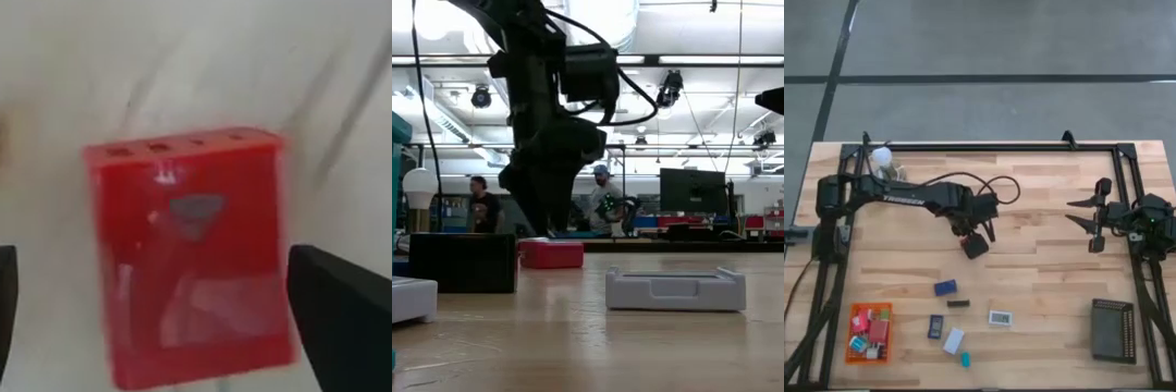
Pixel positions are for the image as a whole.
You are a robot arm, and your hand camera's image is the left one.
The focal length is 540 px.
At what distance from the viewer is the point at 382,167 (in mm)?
152

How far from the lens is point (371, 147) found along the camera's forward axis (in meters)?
0.150

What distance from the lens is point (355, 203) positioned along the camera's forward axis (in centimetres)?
15.3

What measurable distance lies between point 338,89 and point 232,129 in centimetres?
3.1

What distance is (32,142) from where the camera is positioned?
127mm

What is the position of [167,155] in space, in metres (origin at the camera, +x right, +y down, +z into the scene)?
(-0.006, -0.009, 0.112)

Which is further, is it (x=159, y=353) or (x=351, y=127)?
(x=351, y=127)

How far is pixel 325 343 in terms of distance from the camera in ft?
0.322

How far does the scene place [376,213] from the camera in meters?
0.155

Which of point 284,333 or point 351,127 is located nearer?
point 284,333

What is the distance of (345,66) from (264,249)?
0.182 ft

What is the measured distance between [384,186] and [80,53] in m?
0.089

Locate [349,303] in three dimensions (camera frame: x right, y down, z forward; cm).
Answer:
(2.4, 1.7, 9.0)

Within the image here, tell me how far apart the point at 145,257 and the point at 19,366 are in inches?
2.21

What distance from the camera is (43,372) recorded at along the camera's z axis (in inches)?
5.56

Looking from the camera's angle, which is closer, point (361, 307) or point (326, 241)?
point (361, 307)

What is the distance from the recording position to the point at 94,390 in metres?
0.145

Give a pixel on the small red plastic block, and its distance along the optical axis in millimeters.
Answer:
[191, 257], 116 millimeters
